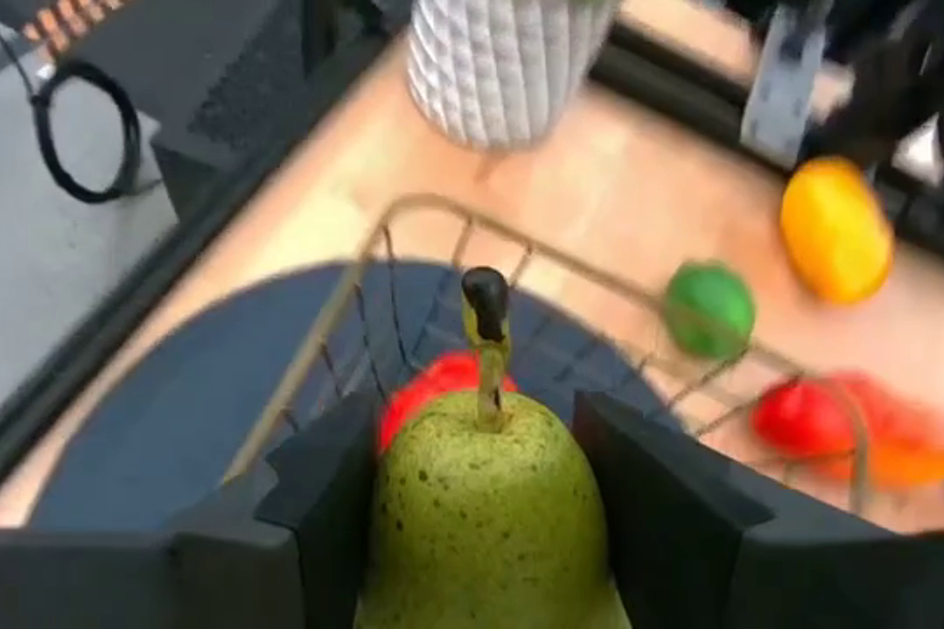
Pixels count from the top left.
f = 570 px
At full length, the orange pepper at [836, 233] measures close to 107mm.
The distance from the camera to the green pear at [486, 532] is 77mm.
